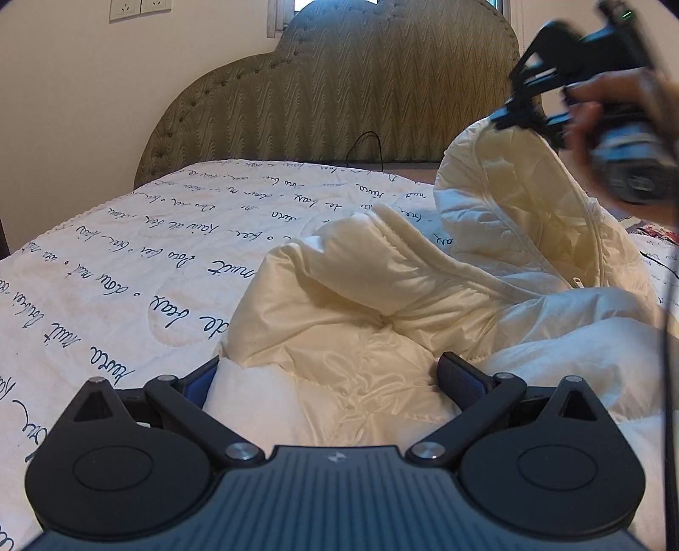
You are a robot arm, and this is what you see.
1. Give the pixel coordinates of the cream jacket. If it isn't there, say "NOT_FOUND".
column 382, row 305
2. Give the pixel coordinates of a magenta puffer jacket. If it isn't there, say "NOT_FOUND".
NOT_FOUND
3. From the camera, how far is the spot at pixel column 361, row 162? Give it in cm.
94.3 centimetres
